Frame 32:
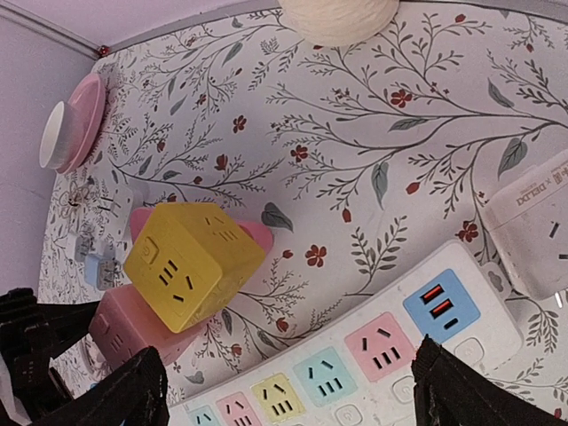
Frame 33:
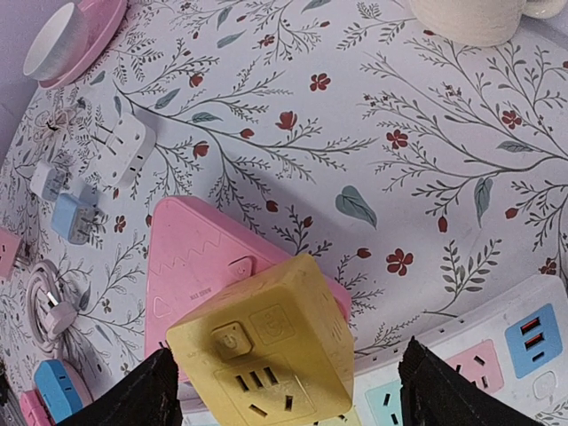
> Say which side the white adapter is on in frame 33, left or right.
left
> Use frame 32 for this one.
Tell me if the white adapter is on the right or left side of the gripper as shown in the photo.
right
